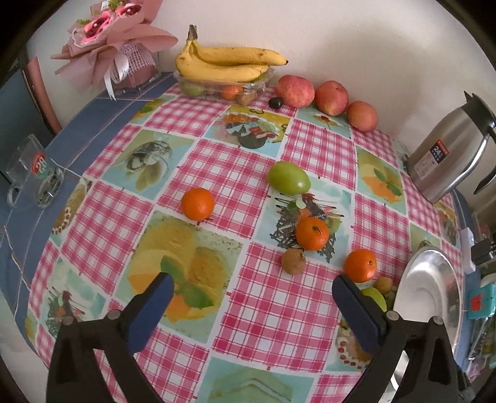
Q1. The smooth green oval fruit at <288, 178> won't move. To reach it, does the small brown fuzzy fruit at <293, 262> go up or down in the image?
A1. up

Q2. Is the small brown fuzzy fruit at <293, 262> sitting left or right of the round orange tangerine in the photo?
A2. right

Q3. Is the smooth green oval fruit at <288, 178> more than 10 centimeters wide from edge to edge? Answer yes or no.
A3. no

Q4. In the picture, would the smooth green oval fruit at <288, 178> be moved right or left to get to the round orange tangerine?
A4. left

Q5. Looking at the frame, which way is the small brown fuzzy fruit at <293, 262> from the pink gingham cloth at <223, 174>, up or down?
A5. down

